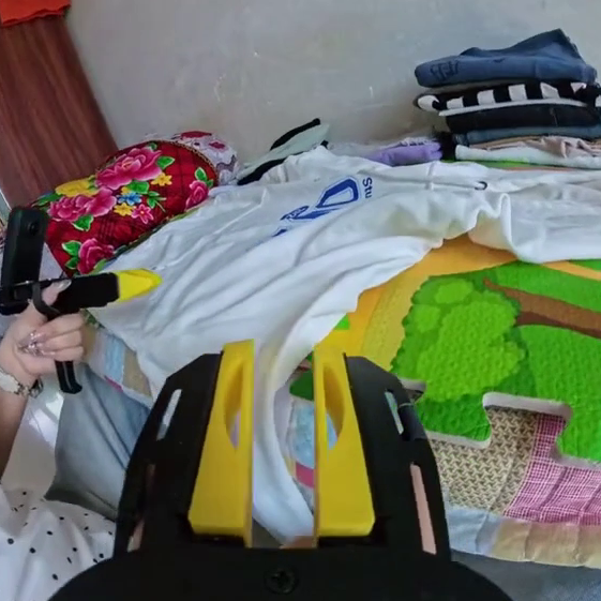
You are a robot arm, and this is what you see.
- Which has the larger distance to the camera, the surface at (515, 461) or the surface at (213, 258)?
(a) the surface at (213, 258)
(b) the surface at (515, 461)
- (a) the surface at (213, 258)
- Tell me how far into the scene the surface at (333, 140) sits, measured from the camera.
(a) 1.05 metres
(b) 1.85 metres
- (a) 1.05 metres
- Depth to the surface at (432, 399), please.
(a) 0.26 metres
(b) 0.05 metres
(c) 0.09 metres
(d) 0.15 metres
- (d) 0.15 metres
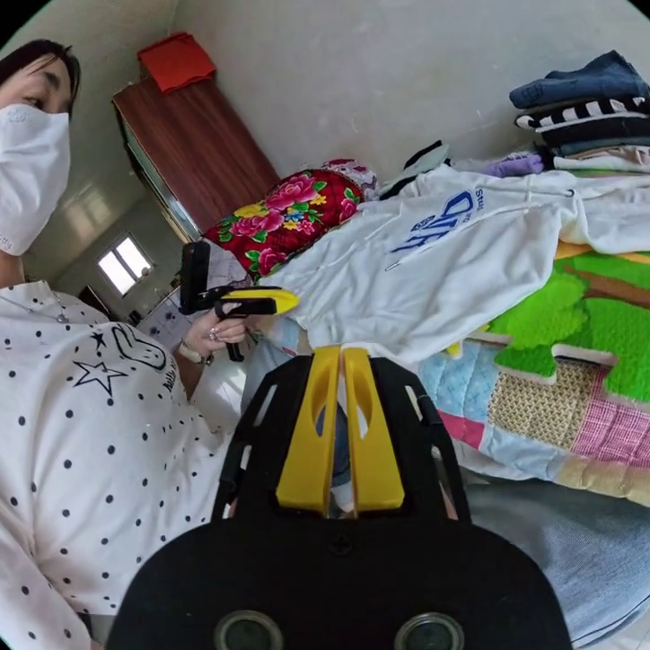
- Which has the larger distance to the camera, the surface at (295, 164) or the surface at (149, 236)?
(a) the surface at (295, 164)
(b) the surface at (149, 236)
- (b) the surface at (149, 236)
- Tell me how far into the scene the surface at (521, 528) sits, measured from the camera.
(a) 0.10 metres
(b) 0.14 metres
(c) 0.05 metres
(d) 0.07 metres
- (b) 0.14 metres
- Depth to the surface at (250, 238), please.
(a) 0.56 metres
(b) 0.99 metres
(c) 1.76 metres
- (b) 0.99 metres
